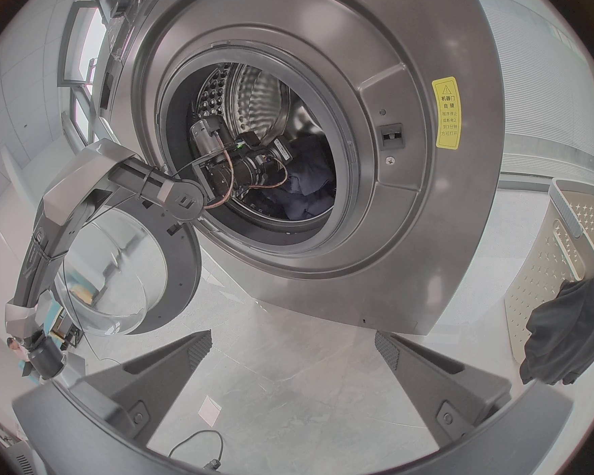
Can you see whether point <357, 383> or point <284, 368> is farther from the camera? Answer: point <284, 368>
What is the distance between point <137, 272> and point <214, 367>, measured point to point? Answer in cm. A rough figure will do. Number only. Answer: 46
Estimate the distance between the camera and point <141, 140>. Answer in cm. A rough figure will do. Number only. Answer: 23
Tell me which of point <214, 367> and point <171, 100> sits nearer to the lens. Answer: point <171, 100>
For the log: distance between point <284, 368> and point <141, 140>? Answer in cm. A rough figure will do. Number only. Answer: 65
Report the depth value at point <418, 332>. Answer in cm. A rough figure will do. Number only. Answer: 35
How far from the camera would you say point <137, 272> is? Answer in cm. A rough figure will do. Number only. Answer: 25
